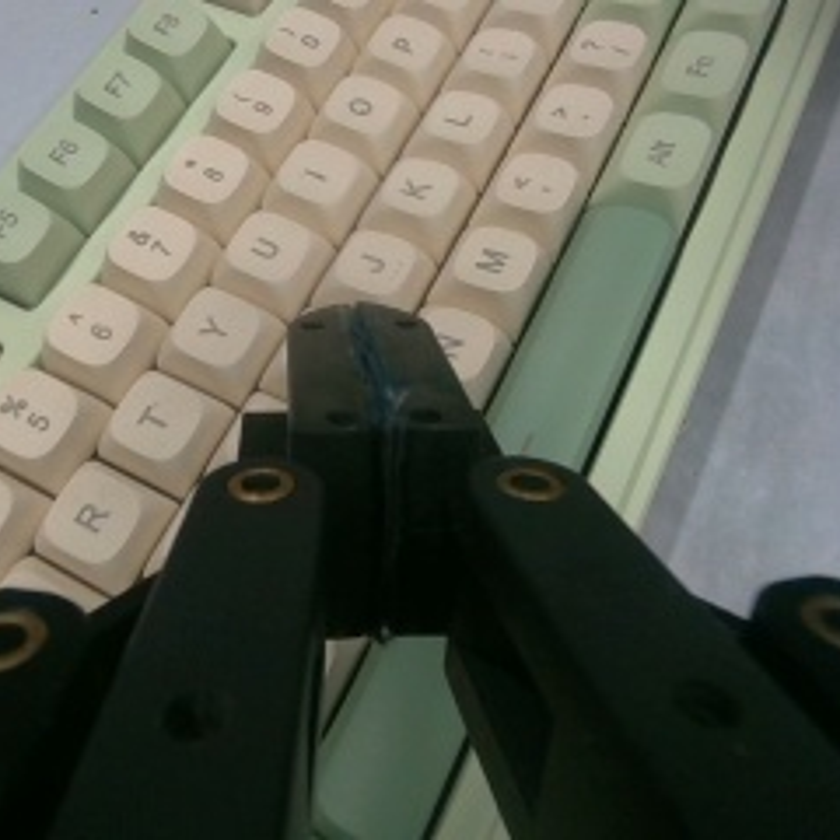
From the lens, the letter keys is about 14 cm away.
